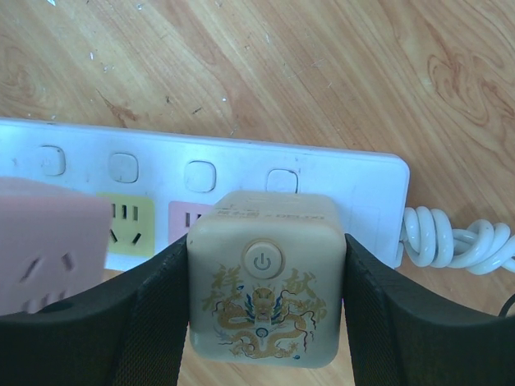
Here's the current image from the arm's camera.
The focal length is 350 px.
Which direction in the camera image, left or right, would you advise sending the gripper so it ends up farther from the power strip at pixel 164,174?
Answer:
right
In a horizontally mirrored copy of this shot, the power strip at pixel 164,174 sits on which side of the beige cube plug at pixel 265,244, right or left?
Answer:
right
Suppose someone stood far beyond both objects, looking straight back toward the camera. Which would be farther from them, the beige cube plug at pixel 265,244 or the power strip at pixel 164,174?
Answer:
the beige cube plug
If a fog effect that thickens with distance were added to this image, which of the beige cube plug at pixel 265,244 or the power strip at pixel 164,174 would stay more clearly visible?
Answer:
the beige cube plug
